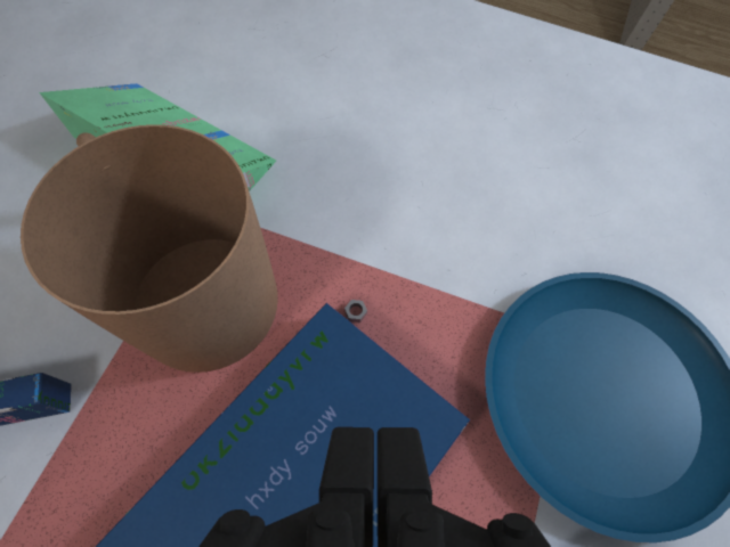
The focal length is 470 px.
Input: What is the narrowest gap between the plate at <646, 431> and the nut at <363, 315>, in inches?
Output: 3.1
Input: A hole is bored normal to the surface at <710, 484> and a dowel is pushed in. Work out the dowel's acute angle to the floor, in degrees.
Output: 57
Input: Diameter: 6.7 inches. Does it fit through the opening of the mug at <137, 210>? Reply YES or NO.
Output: NO.
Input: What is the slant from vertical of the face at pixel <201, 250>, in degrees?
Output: 90
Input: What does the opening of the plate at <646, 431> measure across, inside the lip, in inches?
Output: 5.8
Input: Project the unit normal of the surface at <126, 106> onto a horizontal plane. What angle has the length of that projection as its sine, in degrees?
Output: 34
